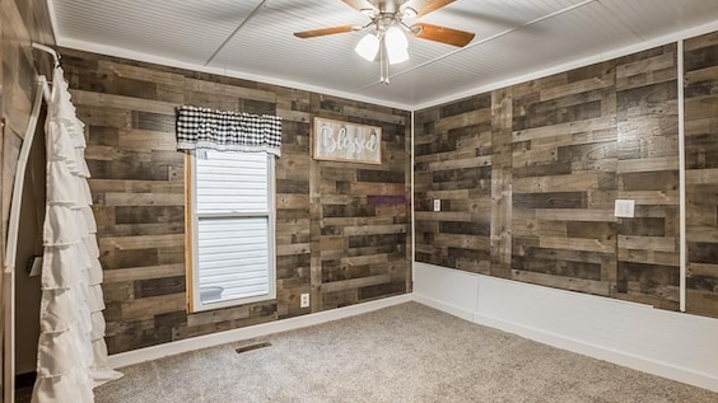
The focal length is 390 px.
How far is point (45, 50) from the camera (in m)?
1.892
